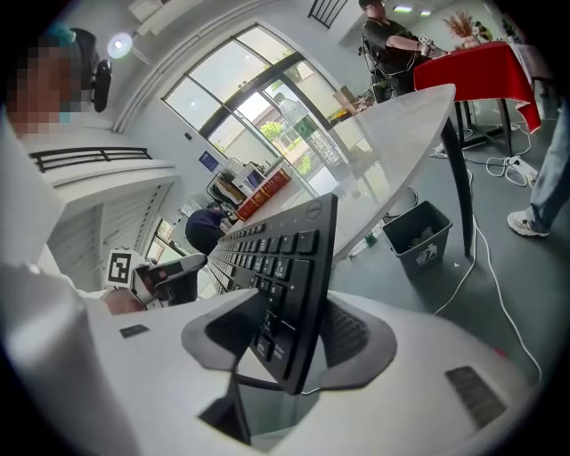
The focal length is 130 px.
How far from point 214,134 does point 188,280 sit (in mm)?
3666

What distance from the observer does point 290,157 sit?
3.203 m

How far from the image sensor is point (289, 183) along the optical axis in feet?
1.387

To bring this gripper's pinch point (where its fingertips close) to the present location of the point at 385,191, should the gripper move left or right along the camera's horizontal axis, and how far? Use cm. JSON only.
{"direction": "right", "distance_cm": 11.2}

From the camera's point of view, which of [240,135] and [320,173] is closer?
[320,173]

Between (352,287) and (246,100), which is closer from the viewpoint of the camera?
(352,287)

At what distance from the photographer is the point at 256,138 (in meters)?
2.889

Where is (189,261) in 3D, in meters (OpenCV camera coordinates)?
(-0.164, 0.068, 0.192)

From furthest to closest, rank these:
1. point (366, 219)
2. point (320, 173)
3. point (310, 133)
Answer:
point (310, 133)
point (320, 173)
point (366, 219)

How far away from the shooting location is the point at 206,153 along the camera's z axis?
257.5 centimetres

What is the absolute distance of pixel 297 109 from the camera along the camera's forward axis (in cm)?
33.0

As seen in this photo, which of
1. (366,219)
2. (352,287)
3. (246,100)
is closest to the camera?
(366,219)

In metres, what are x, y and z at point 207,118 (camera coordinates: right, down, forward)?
(-1.921, -2.497, 2.481)

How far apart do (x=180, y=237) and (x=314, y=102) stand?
4697mm

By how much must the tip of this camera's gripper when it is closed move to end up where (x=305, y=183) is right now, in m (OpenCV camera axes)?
(0.053, -0.141, 0.203)

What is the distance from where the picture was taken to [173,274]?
0.551 feet

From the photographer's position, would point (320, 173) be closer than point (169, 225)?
Yes

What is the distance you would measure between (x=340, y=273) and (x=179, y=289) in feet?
2.844

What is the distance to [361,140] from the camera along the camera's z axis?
9.72 inches

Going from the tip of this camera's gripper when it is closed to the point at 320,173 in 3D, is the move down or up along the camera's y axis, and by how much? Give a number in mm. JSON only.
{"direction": "up", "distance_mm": 162}

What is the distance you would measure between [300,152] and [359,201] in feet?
11.533

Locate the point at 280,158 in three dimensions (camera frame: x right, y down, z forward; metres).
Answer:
(-0.127, -1.457, 2.927)

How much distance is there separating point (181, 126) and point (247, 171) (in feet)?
7.696

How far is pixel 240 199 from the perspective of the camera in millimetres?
2743

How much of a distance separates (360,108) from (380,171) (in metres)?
3.545

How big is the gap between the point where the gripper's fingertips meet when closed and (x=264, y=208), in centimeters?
34.0

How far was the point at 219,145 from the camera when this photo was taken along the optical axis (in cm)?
279.8
